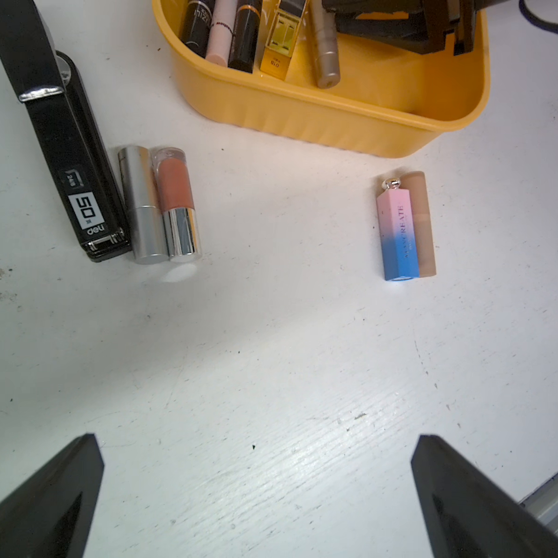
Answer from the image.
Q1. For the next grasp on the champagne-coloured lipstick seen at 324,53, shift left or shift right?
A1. Right, judging by the image.

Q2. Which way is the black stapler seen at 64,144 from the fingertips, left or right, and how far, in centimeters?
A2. Maybe 11.9 centimeters left.

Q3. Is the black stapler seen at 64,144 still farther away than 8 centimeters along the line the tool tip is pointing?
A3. yes

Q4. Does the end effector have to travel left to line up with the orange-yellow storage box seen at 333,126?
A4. no

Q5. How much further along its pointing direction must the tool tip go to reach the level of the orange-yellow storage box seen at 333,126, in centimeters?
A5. 19.4 centimeters along the approach axis.

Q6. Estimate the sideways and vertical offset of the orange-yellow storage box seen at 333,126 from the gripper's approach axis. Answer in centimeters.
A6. The gripper should go 4.9 centimeters right and 7.5 centimeters up.

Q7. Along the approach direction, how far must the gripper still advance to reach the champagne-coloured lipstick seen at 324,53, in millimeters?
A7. About 245 millimeters along the axis.

